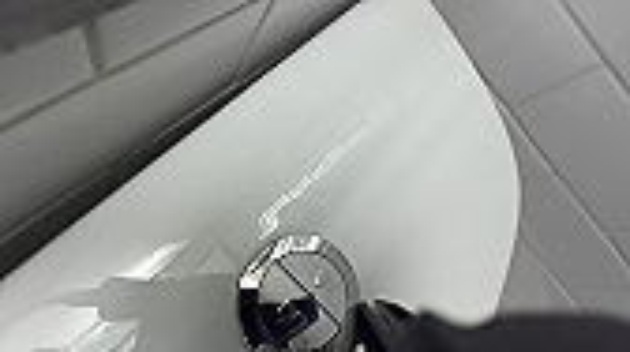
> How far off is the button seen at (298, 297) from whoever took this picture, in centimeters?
14.6 centimeters
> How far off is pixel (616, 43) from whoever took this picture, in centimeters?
22.4 centimeters
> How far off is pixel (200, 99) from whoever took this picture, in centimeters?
17.7 centimeters
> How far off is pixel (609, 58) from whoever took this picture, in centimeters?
23.1 centimeters
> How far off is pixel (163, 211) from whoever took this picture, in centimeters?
13.5 centimeters
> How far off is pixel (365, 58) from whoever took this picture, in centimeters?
19.9 centimeters
